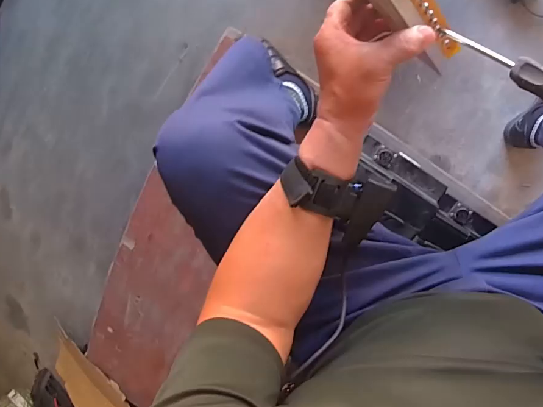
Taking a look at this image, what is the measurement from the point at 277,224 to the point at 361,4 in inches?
8.90

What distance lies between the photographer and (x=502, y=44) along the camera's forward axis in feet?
2.41

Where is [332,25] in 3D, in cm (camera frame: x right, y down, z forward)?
(4.9, -15.9, 30.6)

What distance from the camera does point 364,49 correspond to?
28.2 cm

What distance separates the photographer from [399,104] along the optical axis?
2.799ft

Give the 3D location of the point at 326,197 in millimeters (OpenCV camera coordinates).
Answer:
(49, -5, 328)

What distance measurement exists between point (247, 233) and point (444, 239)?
0.35 metres

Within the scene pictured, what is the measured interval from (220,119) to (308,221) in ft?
0.44

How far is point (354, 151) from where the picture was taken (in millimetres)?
326

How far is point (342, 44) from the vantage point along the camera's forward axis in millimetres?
295

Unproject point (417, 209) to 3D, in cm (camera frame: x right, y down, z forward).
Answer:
(22.3, 1.2, 54.5)

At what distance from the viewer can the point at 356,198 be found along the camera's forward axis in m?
0.34

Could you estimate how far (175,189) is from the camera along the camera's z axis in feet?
1.23

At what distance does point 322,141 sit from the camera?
1.052 ft

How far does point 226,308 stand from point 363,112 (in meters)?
0.21

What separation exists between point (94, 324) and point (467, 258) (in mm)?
1200

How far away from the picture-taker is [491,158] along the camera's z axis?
32.34 inches
